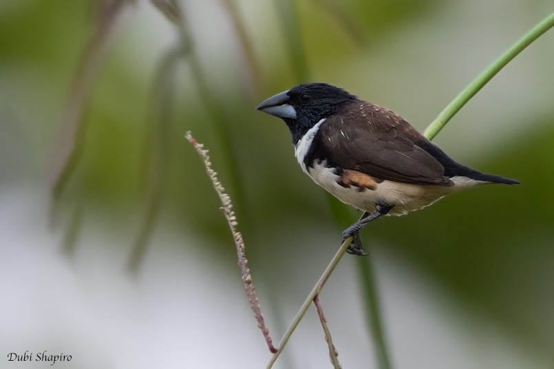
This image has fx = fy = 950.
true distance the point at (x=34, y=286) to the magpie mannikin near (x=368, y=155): 0.209 metres
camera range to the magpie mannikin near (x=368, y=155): 0.401 metres
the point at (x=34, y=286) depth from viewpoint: 0.507 metres
